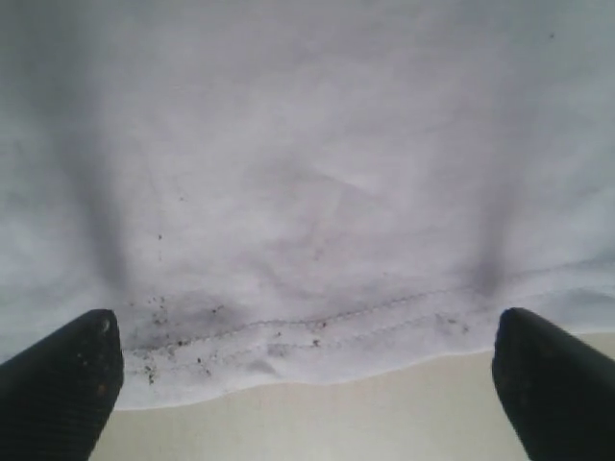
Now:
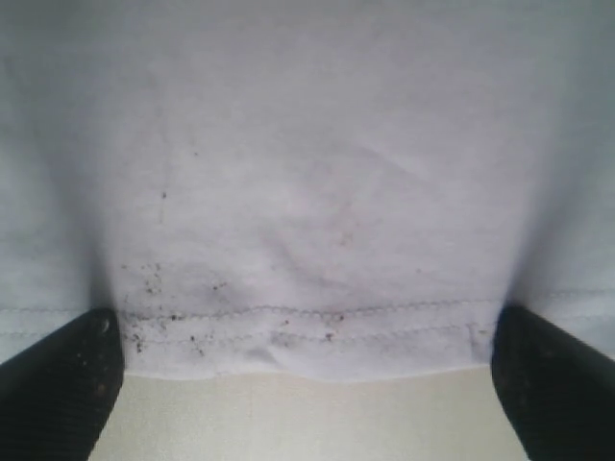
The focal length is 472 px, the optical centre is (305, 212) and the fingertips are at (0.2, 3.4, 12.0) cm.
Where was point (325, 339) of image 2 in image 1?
[313, 345]
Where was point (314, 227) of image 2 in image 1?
[290, 247]
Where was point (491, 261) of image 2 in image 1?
[448, 256]
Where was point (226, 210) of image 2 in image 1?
[214, 242]
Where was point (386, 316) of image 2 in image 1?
[364, 318]
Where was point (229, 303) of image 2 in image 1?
[227, 322]
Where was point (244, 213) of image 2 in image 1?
[229, 243]
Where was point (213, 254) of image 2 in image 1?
[208, 282]
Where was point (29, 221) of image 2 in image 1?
[46, 274]
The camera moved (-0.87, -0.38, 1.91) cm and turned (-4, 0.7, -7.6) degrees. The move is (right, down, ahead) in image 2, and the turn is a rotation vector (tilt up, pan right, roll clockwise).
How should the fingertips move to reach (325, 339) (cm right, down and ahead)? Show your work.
In image 1: (313, 345)
Lens distortion: small
Without the rotation = (313, 345) rotated by (4, -0.7, 7.6) degrees = (292, 310)
Parallax in x = 292 - 325 = -33 px
Pixels from centre = 292 - 305 = -13 px
Depth = (focal length * move right - pixels from centre * move ahead) / parallax = (472 * (-0.87) - (-13) * 1.91) / (-33) = (-410.64 - (-24.83)) / (-33) = -385.81 / (-33) = 11.7 cm
Right of the camera = (x - centre x) * depth / focal length = (325 - 305) * 11.7 / 472 = 0.5 cm
Down from the camera = (y - centre y) * depth / focal length = (339 - 212) * 11.7 / 472 = 3.1 cm
Offset = (right, down, depth) - fingertips = (0.5, 3.1, 11.7) - (0.2, 3.4, 12.0) = (0.3, -0.3, -0.3) cm
Between the fingers? yes
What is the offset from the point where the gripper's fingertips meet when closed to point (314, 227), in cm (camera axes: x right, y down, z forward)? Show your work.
In image 1: (290, 247)
Lens distortion: small
Without the rotation = (290, 247) rotated by (4, -0.7, 7.6) degrees = (282, 211)
Parallax in x = 282 - 314 = -32 px
Pixels from centre = 282 - 305 = -23 px
Depth = (focal length * move right - pixels from centre * move ahead) / parallax = (472 * (-0.87) - (-23) * 1.91) / (-32) = (-410.64 - (-43.93)) / (-32) = -366.71 / (-32) = 11.5 cm
Right of the camera = (x - centre x) * depth / focal length = (314 - 305) * 11.5 / 472 = 0.2 cm
Down from the camera = (y - centre y) * depth / focal length = (227 - 212) * 11.5 / 472 = 0.4 cm
Offset = (right, down, depth) - fingertips = (0.2, 0.4, 11.5) - (0.2, 3.4, 12.0) = (0.0, -3.0, -0.5) cm
Between the fingers? no
